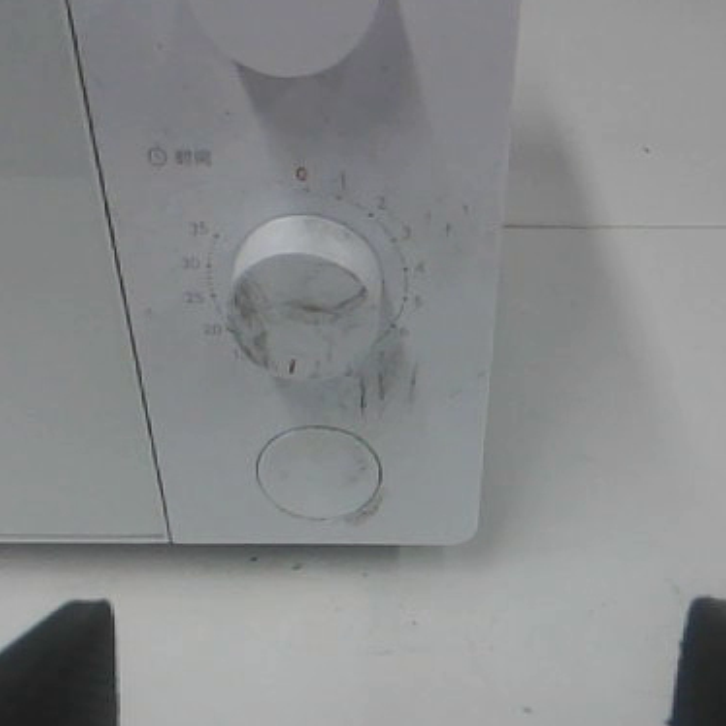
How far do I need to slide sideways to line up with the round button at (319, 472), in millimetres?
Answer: 20 millimetres to the left
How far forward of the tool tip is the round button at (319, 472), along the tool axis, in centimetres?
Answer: approximately 15.3 centimetres
